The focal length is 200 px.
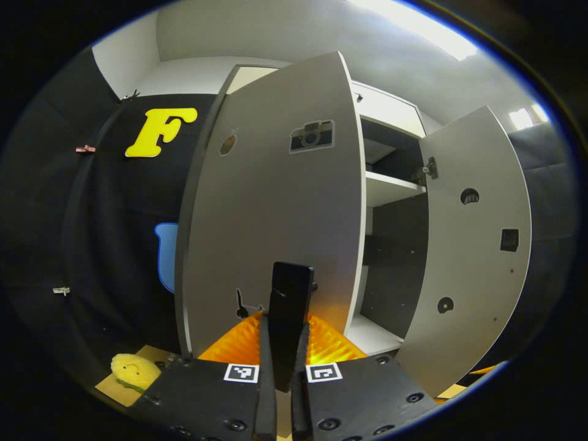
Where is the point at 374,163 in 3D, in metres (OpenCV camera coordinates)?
(0.285, -0.225, 0.622)

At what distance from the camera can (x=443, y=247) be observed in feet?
1.02

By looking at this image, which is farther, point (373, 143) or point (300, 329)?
point (373, 143)

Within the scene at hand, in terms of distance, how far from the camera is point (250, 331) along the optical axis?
100 millimetres

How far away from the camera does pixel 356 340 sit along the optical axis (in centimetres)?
40.3

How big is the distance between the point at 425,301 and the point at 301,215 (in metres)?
0.39

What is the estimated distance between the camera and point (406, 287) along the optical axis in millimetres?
411

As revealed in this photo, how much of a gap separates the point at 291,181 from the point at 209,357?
0.16 metres

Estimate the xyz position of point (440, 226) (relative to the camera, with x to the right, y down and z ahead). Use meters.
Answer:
(0.310, 0.012, 0.330)

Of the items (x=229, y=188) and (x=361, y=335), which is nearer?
(x=229, y=188)

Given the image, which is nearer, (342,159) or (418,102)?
(342,159)

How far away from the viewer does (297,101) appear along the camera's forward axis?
0.606 feet

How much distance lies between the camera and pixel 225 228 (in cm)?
20.9

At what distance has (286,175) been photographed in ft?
0.57

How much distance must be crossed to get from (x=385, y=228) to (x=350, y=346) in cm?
52.4

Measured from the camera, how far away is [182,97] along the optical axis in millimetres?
615

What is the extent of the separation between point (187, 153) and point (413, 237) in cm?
77.9

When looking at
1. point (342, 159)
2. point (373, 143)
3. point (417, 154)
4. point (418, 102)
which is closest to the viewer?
point (342, 159)

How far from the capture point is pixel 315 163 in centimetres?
16.1

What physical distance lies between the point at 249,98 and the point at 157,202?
52.7cm

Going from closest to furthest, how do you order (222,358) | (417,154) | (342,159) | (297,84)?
(222,358), (342,159), (297,84), (417,154)

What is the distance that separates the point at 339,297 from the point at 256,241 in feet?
0.31

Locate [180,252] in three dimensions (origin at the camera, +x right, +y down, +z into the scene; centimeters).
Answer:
(-15.6, 5.0, 23.7)
